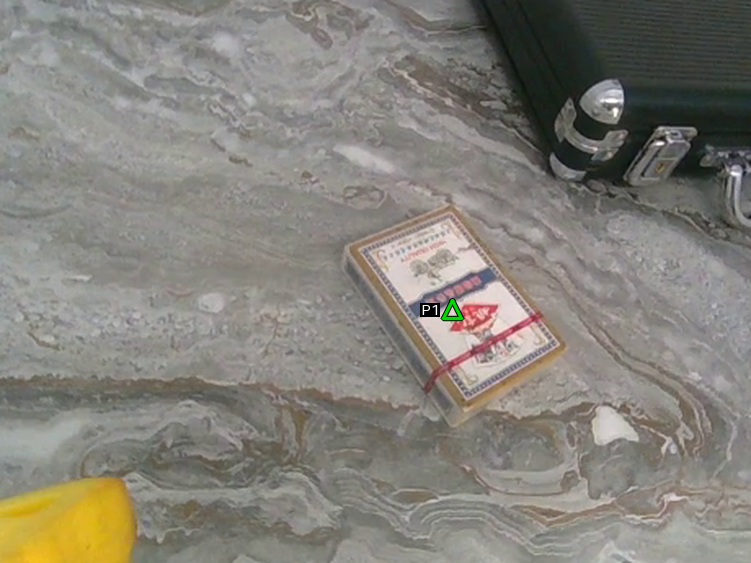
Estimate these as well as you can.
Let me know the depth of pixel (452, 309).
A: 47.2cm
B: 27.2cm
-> B
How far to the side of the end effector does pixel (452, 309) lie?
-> 0.5cm right
